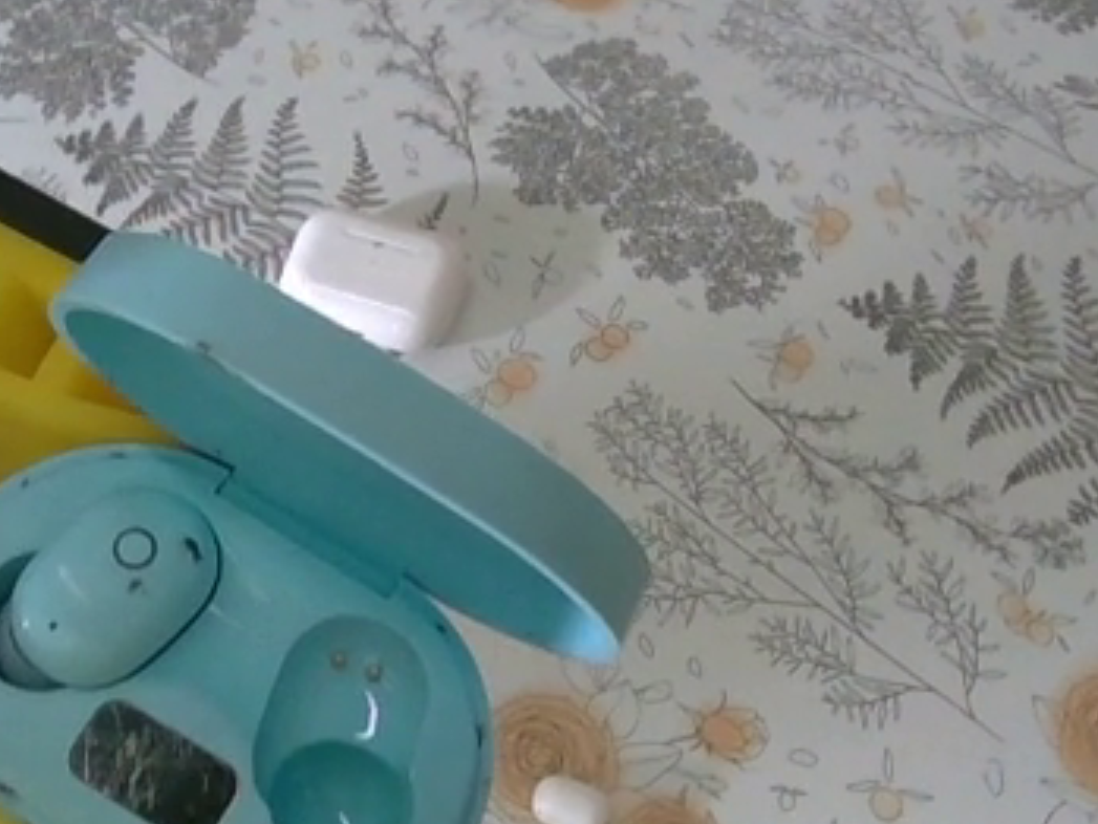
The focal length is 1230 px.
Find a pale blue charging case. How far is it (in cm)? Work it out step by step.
Location: (313, 721)
Endpoints: (14, 480), (488, 759)
Span in the image = √((488 - 14)² + (759 - 480)²) = 550 px
Real span ≈ 5.5 cm
Distance = focal length × real span / span in the image = 1230 × 5.5 / 550 = 12.3 cm
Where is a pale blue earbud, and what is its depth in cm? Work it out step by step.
Location: (105, 595)
Endpoints: (16, 681), (197, 511)
Span in the image = √((197 - 16)² + (681 - 511)²) = 248 px
Real span ≈ 2.4 cm
Distance = focal length × real span / span in the image = 1230 × 2.4 / 248 = 11.9 cm
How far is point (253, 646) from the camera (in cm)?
12.2
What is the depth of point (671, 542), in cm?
38.6
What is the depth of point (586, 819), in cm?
33.7
